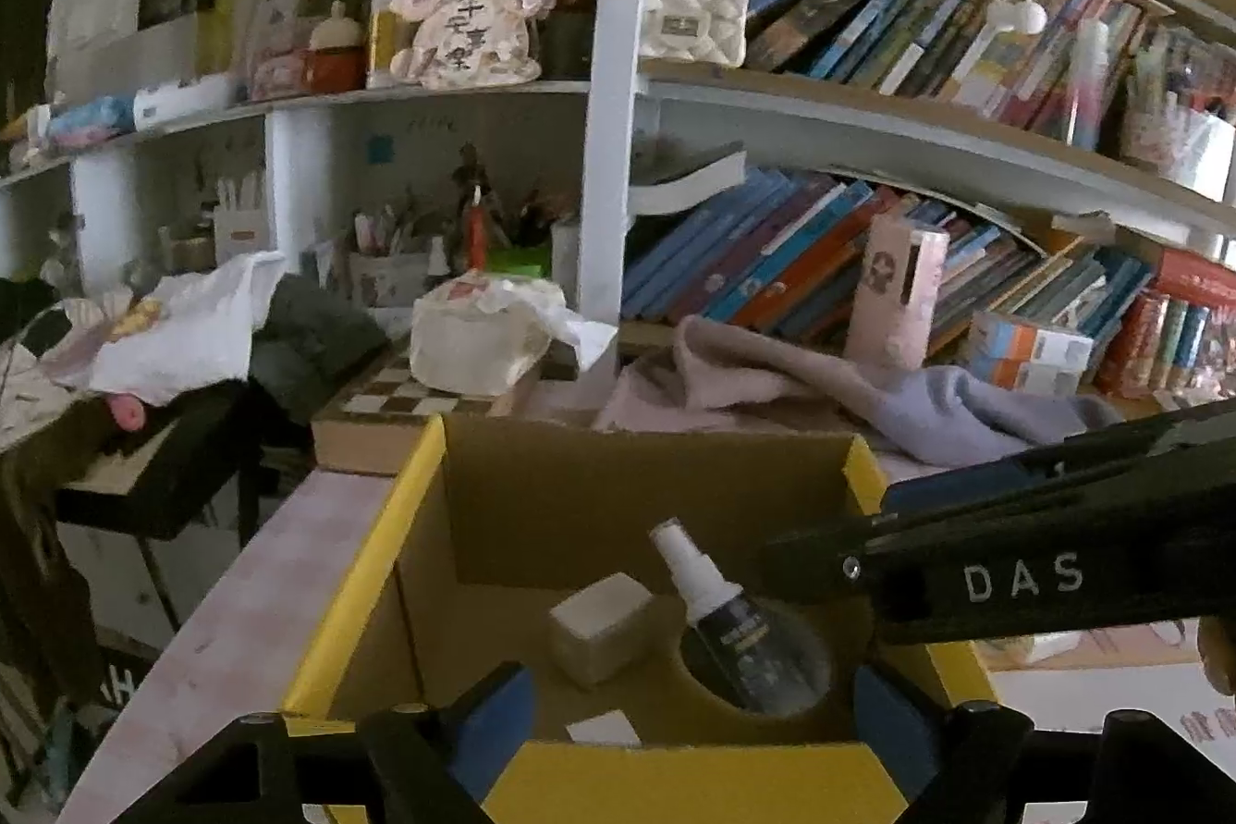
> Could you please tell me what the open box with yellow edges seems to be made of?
It seems to be made of cardboard.
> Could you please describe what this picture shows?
A gripper is positioned over an open yellow-edged box holding a dark bottle with a white top and a small pale block, on a cluttered desk with shelves of books behind it.
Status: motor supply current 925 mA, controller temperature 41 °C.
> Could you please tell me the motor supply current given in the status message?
The motor supply current is 925 mA.
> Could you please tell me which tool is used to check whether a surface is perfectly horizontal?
A spirit level.
> Between the dark spray bottle seen at 741,632 and the white block seen at 603,627, how far is it?
~0.072 m.
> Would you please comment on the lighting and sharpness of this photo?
The lighting is rather dim, and the image looks a little soft and grainy.
